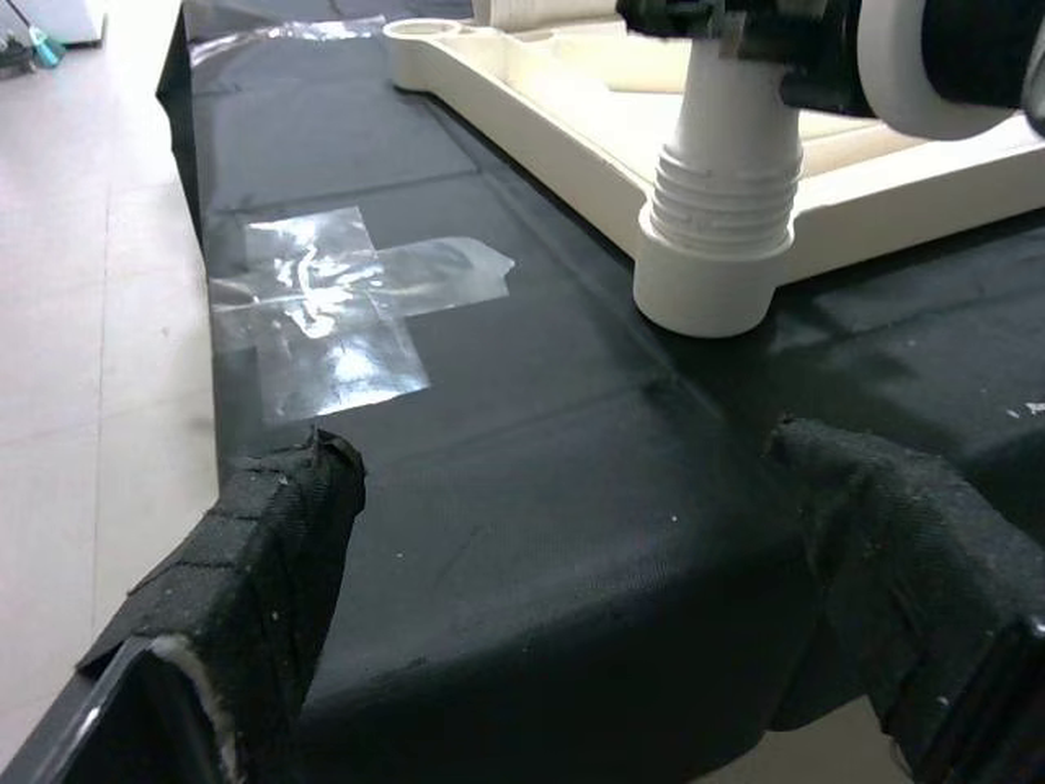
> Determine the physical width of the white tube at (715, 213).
45 millimeters
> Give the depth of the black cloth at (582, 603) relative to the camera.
163 millimeters
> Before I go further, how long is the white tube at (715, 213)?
89 millimeters
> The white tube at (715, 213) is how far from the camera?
214 millimeters
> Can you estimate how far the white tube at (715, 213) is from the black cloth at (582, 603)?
130 millimeters
